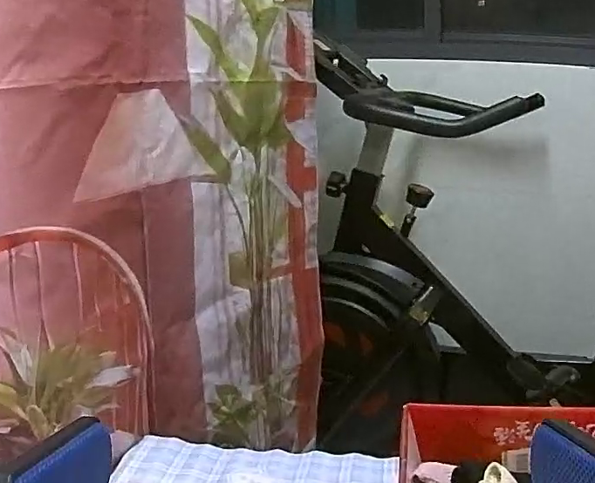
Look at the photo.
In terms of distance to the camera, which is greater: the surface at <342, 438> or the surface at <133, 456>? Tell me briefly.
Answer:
The surface at <342, 438>.
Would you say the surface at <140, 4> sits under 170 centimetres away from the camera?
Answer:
yes
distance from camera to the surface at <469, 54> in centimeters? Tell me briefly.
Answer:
150 centimetres, roughly.
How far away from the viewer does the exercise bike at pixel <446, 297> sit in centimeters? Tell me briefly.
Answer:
Somewhere near 129 centimetres.
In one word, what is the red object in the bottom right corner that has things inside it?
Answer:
Box
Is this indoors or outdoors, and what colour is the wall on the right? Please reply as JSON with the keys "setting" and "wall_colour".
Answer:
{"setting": "indoors", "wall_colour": "white"}
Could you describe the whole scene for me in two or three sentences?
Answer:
A printed fabric hanging on the left shows plants, a lamp and the back of a chair, and a black exercise bike stands beside it against a pale wall. In the foreground there is a pale blue and white checked cloth next to a red container with some soft-looking items in it. Blue and black pieces poke in at the bottom left and bottom right edges.
